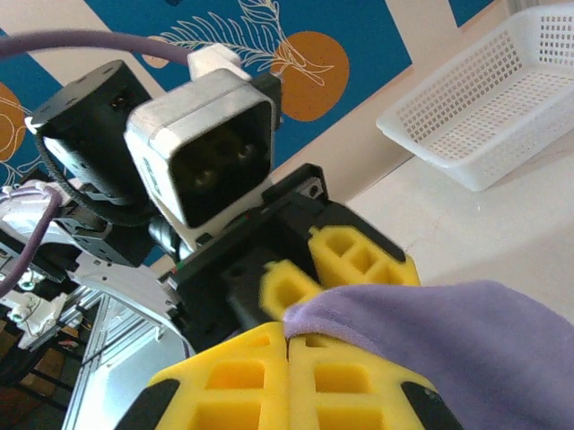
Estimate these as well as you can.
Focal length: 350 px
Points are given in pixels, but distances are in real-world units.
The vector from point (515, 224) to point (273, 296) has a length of 0.482 m.
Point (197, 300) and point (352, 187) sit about 0.694 m from each other.
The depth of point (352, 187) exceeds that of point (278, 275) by 0.671 m.
